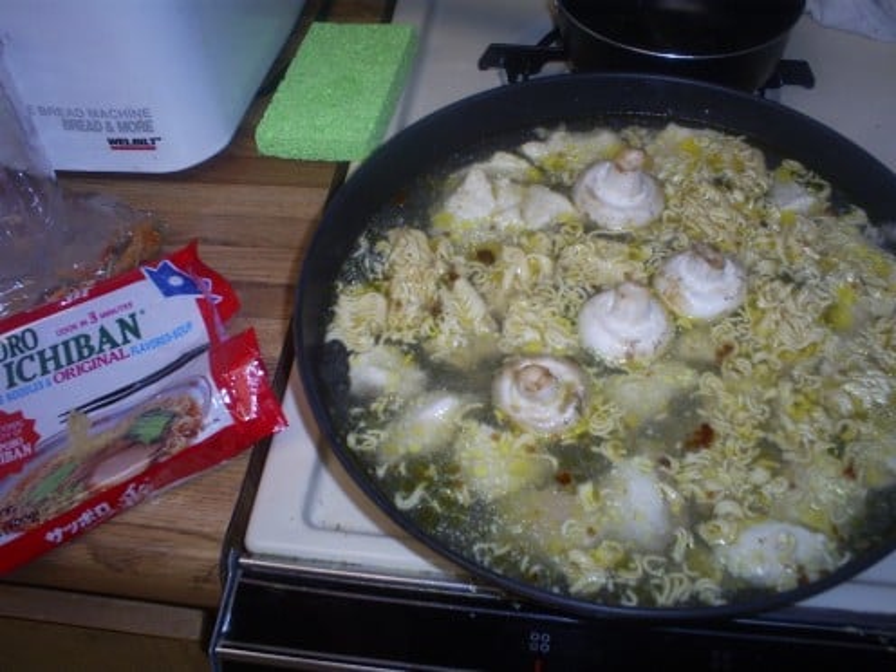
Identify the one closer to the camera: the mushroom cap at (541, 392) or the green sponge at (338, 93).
mushroom cap

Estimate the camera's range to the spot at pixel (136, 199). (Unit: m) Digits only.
0.746

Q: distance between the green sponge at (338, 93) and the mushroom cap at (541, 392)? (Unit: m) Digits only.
0.257

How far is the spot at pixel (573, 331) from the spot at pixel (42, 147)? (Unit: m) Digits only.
0.333

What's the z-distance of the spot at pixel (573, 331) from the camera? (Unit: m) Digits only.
0.644

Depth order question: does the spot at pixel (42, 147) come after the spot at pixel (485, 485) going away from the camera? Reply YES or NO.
YES

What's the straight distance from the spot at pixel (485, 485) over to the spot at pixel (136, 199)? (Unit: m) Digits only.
0.292

